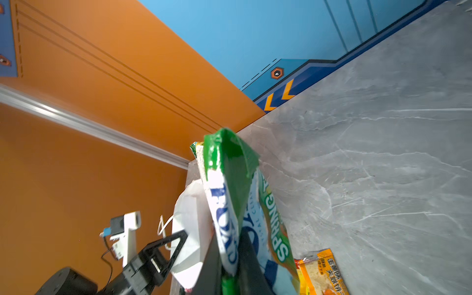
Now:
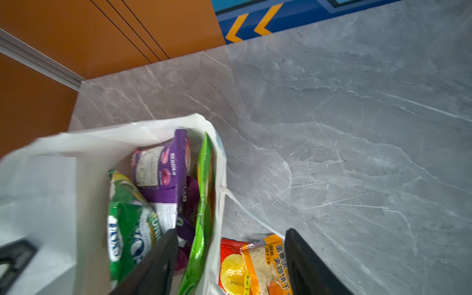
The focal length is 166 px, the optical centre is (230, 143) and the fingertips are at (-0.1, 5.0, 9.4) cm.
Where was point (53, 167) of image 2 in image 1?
[189, 201]
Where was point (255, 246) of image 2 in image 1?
[309, 260]
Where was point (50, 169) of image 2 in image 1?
[188, 202]
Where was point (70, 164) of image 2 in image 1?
[194, 200]
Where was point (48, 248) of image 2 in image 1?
[190, 236]
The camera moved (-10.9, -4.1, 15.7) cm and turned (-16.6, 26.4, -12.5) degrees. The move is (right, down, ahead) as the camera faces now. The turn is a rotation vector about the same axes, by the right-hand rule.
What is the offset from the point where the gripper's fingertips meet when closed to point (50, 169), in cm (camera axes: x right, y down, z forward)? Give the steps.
Same point in image 1: (188, 202)
Lens distortion: small, but non-square pixels can throw off triangulation
Depth ≈ 16.5 cm
Right of the camera = (x - centre x) · depth / focal length = (50 - 230) · 16.5 / 166 = -17.9 cm
Down from the camera = (y - centre y) · depth / focal length = (169 - 143) · 16.5 / 166 = 2.6 cm
Offset = (right, down, depth) - fingertips = (-17.9, 2.6, 16.5) - (-0.1, 5.0, 9.4) = (-17.8, -2.4, 7.1) cm
If I closed now, would that point be between the fingertips? no
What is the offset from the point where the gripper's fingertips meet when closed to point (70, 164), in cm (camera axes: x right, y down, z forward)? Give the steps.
Same point in image 1: (194, 200)
Lens distortion: small, but non-square pixels can throw off triangulation
Depth ≈ 17.8 cm
Right of the camera ≈ -17.2 cm
Down from the camera ≈ 2.1 cm
Offset = (right, down, depth) - fingertips = (-17.2, 2.1, 17.8) - (-0.1, 5.0, 9.4) = (-17.1, -2.9, 8.4) cm
If I closed now, would that point be between the fingertips? no
